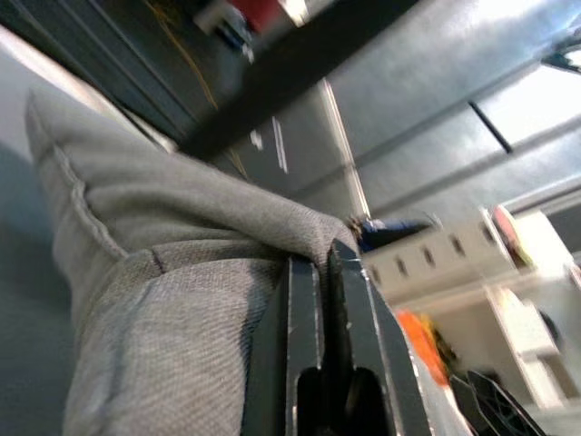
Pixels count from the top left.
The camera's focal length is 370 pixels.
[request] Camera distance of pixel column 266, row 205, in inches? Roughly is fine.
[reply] I'd say 5 in.
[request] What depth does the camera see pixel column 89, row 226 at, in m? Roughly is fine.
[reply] I'd estimate 0.15 m.
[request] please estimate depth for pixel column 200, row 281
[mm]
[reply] Its depth is about 88 mm.
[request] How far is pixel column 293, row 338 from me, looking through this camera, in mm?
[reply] Approximately 67 mm.
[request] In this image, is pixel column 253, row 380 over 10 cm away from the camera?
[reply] no
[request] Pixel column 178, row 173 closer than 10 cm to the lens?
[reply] no
